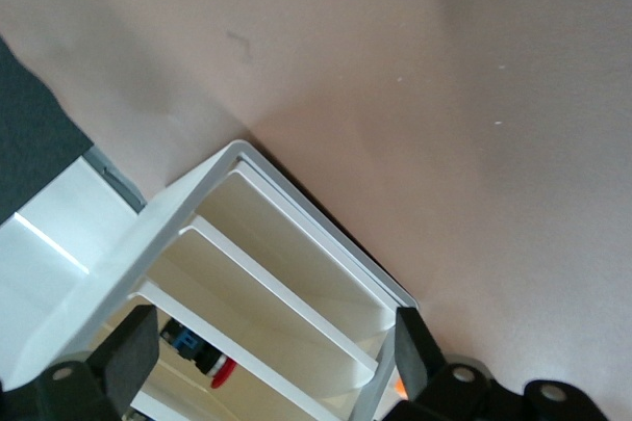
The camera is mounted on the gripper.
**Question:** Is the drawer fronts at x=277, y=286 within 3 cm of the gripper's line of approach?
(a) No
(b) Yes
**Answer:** a

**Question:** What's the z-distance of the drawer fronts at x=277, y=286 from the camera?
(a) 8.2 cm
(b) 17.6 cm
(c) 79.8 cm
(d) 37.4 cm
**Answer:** d

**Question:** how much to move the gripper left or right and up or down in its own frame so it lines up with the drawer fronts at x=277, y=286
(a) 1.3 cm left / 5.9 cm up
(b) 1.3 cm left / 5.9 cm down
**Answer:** b

